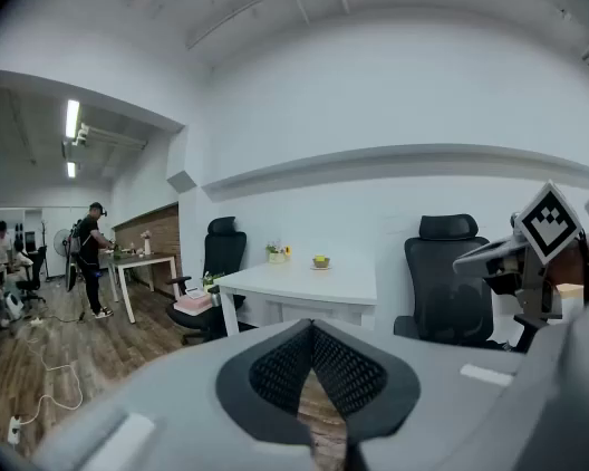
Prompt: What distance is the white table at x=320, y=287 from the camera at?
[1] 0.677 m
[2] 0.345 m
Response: [1]

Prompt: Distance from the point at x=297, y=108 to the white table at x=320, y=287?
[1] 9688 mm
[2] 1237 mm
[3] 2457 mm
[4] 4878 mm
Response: [2]

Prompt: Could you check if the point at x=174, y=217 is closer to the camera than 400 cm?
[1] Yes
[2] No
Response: [1]

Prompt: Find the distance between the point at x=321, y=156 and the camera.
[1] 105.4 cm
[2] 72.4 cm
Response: [1]

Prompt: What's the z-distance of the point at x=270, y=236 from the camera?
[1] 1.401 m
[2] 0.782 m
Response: [1]

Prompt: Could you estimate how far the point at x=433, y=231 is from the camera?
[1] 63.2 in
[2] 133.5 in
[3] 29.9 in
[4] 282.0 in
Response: [3]

